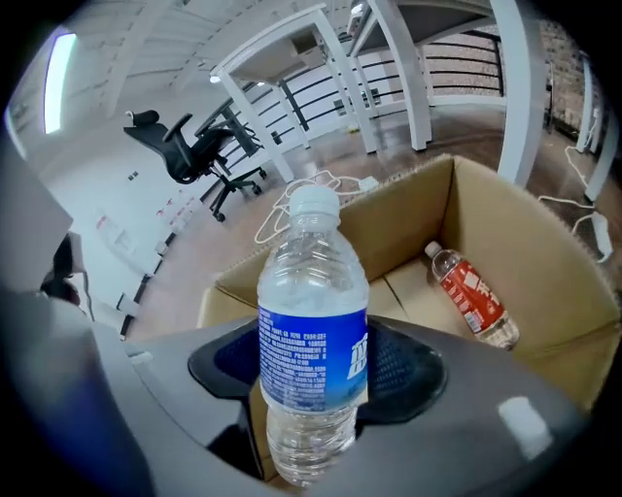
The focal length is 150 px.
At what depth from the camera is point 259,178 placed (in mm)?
1313

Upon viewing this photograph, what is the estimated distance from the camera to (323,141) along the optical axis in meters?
1.230

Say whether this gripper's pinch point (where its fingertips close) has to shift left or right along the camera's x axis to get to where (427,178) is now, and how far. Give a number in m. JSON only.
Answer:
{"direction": "right", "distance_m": 0.159}

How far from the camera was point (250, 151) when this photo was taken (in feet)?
8.618

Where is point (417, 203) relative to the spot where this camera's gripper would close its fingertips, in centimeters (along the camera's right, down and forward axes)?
(15.8, -11.5, 7.4)

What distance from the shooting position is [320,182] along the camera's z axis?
68.9cm

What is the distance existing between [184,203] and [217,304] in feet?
10.475

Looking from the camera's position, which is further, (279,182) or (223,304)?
(279,182)

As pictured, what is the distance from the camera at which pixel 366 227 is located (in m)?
0.194

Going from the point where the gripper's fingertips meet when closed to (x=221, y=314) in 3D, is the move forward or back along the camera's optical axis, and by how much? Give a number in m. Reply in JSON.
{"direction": "forward", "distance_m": 0.083}

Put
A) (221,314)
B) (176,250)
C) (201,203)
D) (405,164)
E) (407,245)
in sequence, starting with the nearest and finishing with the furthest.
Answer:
(221,314)
(407,245)
(405,164)
(176,250)
(201,203)

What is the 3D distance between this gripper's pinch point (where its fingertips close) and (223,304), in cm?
16.7

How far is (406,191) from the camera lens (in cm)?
16.6

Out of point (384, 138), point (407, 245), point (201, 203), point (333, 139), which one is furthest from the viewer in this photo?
point (201, 203)

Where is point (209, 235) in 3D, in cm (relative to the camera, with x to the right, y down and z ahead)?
(-82.7, -8.5, 103.3)

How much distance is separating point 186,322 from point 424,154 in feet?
4.375

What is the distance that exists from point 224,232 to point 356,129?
1345mm

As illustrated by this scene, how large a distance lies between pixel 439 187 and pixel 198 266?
1.125 meters

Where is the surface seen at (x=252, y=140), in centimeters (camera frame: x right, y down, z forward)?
(-135.9, -238.8, 274.3)

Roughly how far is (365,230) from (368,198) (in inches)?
1.93

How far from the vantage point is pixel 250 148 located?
2641 millimetres

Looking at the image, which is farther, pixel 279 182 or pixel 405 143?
pixel 279 182

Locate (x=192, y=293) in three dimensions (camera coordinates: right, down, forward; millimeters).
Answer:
(-642, 256, 637)

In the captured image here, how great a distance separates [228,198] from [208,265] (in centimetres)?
101.2

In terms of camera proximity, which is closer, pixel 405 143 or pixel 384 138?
pixel 405 143

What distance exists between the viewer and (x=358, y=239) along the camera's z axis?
206mm

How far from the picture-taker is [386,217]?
189mm
